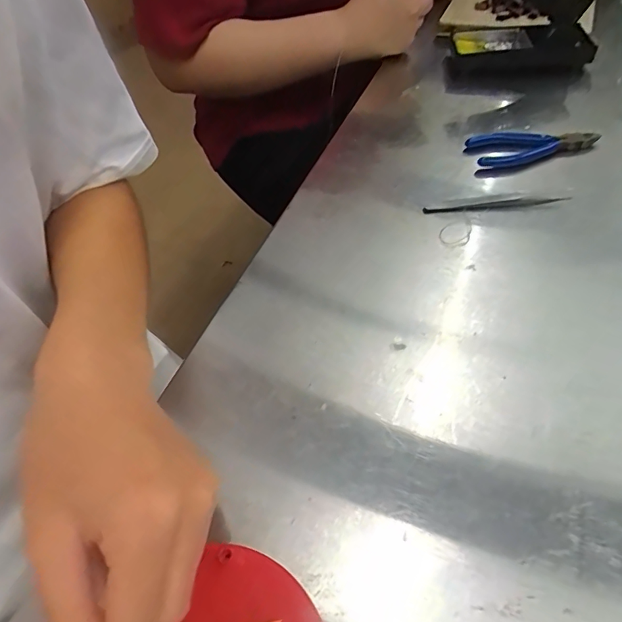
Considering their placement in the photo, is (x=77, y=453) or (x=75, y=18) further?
(x=75, y=18)

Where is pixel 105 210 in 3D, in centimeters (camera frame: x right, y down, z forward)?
(-14.8, -7.3, 32.7)

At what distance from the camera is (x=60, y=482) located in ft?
0.59

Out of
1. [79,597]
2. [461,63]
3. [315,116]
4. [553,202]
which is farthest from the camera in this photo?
[315,116]

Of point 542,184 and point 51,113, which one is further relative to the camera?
point 542,184

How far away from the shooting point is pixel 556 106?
503 millimetres

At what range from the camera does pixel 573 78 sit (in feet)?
1.78

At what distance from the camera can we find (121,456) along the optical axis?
183mm

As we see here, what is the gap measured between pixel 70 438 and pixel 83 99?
0.21 metres

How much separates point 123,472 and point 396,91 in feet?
1.86

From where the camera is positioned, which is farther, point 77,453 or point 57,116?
point 57,116

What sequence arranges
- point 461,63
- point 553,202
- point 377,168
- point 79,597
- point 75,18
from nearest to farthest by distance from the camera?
1. point 79,597
2. point 75,18
3. point 553,202
4. point 377,168
5. point 461,63

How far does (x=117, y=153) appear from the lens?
32.1cm

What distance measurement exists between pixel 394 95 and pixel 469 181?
0.20 m

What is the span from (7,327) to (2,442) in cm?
7.3

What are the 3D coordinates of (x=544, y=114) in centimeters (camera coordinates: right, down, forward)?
(26.2, -22.1, 50.9)

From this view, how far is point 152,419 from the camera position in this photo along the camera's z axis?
0.688ft

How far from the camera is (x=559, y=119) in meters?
0.52

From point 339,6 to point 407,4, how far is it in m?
0.09

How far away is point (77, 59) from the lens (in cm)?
26.9

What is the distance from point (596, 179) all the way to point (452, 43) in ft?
0.95

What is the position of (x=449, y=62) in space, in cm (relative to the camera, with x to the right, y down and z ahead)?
(17.9, -32.1, 58.7)

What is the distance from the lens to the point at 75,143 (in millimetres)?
292
